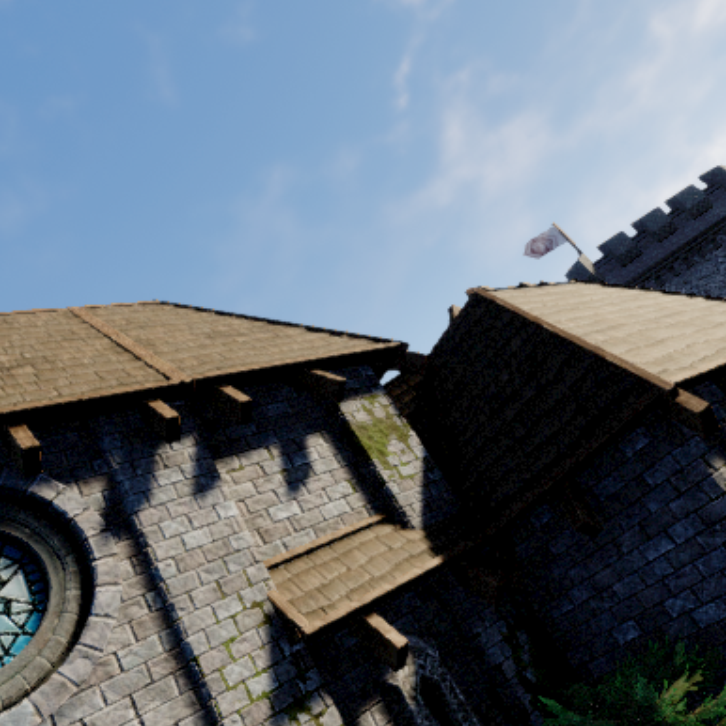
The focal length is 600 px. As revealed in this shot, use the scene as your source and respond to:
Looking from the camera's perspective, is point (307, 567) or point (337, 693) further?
point (307, 567)

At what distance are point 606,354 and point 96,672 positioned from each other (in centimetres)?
548

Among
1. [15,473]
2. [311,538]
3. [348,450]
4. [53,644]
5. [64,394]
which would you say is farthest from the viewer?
[348,450]

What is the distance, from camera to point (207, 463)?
6617 mm

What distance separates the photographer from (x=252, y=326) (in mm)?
9410

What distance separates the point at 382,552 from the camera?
6794mm

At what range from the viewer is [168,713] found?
16.4ft

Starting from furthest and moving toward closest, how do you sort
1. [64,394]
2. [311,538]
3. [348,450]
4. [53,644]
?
[348,450], [311,538], [64,394], [53,644]

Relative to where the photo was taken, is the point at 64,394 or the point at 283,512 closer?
the point at 64,394

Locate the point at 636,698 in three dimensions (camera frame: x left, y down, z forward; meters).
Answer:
(-2.20, 2.70, 4.70)

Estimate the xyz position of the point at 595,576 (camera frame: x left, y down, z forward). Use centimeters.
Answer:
(-263, 244, 668)

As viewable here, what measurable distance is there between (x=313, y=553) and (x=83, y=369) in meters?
3.33

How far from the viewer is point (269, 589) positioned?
19.5 ft

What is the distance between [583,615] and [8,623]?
588cm

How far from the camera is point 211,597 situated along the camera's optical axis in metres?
5.67

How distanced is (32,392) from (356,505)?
376 cm

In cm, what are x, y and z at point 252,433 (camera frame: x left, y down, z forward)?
(134, 89, 742)

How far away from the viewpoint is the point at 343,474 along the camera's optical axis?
7.59m

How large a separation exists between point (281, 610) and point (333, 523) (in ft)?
4.78

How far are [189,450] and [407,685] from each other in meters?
3.34

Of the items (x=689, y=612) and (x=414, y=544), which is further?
(x=414, y=544)

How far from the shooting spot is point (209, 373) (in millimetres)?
7012

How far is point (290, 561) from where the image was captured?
648cm
